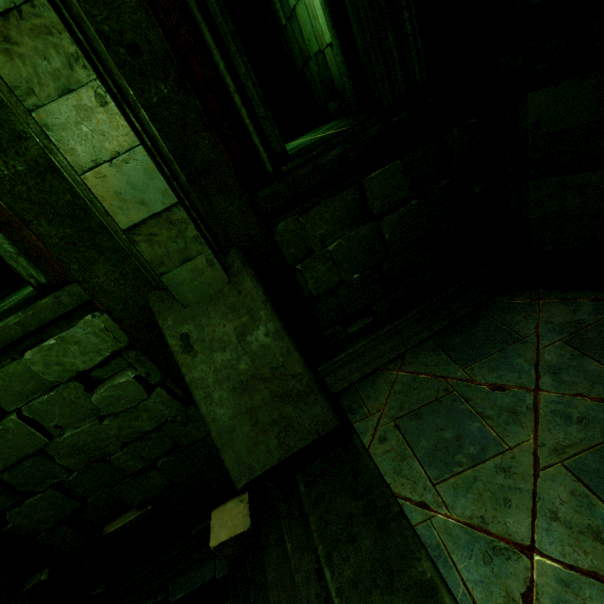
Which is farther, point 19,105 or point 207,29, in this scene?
point 207,29

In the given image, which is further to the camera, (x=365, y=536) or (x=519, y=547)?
(x=365, y=536)

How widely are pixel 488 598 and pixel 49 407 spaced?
3.74 m

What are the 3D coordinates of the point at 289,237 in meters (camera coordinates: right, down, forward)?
(-0.12, -0.63, 2.96)

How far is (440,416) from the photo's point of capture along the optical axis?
8.90 feet

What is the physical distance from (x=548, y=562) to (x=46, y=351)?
3.95m

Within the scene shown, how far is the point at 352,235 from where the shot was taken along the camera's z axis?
3115 mm

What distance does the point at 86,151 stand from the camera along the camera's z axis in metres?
2.01

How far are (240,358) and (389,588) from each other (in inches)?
72.3

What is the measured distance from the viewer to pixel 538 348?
9.29 feet

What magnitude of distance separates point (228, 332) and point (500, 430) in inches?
92.2

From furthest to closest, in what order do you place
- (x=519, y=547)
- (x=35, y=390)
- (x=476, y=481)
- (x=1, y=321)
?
(x=35, y=390)
(x=1, y=321)
(x=476, y=481)
(x=519, y=547)

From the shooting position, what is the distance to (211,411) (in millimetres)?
2418

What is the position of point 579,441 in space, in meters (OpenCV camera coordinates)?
(1.98, 0.99, 2.15)

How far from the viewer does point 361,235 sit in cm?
314

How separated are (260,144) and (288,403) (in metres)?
2.29

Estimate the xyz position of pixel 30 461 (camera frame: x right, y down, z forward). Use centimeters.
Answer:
(-271, 160, 301)

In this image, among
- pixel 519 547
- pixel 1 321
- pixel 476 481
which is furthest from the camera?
pixel 1 321

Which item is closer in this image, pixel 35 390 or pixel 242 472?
pixel 242 472

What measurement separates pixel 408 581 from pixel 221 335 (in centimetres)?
212

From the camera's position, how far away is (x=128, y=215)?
2223mm

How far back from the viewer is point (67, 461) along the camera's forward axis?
311cm

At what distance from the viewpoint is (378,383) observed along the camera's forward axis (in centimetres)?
329
